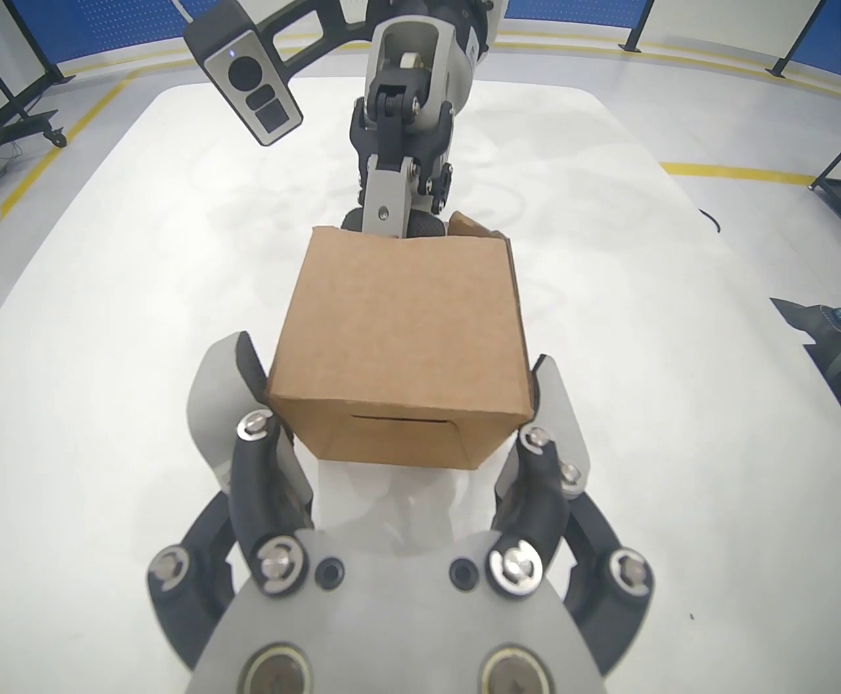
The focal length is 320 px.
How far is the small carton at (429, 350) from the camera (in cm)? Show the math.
Actual size ≈ 7.7 cm
Edges: (278, 340), (527, 357)
Size in the image = sqrt((527 - 278)^2 + (357 - 340)^2) = 250 px
Distance from the camera = focal length * actual size / size in the image = 320 * 7.7 / 250 = 9.9 cm
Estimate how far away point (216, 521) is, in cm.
7.9
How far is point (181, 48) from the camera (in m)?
2.114
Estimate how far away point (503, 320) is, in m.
0.104
